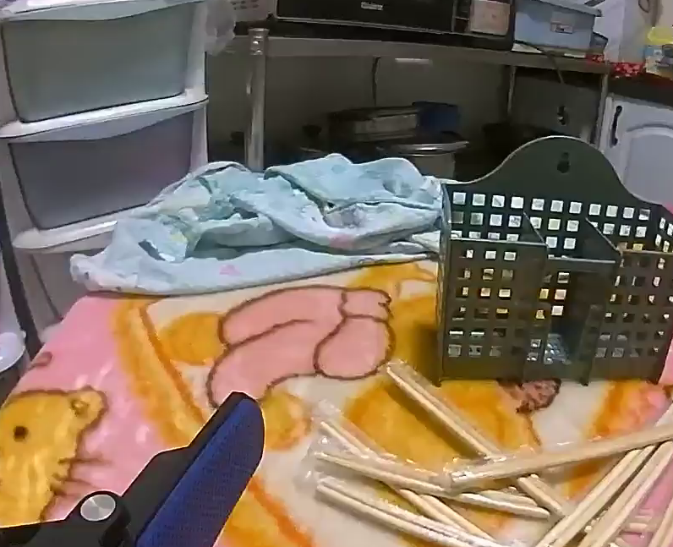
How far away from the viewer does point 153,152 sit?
0.765 meters

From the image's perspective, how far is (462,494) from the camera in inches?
9.85

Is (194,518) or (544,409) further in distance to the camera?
(544,409)

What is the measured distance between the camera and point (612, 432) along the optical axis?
0.290 metres

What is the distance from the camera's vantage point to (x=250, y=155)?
0.790 metres

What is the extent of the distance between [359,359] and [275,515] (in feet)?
0.493

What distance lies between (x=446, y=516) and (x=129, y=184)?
0.694 m

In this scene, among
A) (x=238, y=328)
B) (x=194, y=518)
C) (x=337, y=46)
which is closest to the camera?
(x=194, y=518)

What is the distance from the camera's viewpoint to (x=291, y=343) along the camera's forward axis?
395 mm

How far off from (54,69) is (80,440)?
0.542 metres

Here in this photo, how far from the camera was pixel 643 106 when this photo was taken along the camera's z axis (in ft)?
4.310

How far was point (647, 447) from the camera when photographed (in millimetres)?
262

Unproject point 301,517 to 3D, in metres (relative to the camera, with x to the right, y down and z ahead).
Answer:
(-0.024, 0.124, 0.249)

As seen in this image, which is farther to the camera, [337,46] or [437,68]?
[437,68]

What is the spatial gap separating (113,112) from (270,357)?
48.8cm

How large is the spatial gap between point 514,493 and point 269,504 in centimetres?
13.1

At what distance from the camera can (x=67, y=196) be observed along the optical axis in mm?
712

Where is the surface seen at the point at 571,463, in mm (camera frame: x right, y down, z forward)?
(128, 110, 259)

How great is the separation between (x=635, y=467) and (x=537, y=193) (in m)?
0.206

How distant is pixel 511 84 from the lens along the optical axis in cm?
164.9

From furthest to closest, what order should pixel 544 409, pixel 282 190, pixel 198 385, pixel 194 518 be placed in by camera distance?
1. pixel 282 190
2. pixel 198 385
3. pixel 544 409
4. pixel 194 518

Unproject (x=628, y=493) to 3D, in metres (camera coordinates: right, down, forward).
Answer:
(0.149, 0.121, 0.229)

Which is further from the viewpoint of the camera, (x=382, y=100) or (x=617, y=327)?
(x=382, y=100)
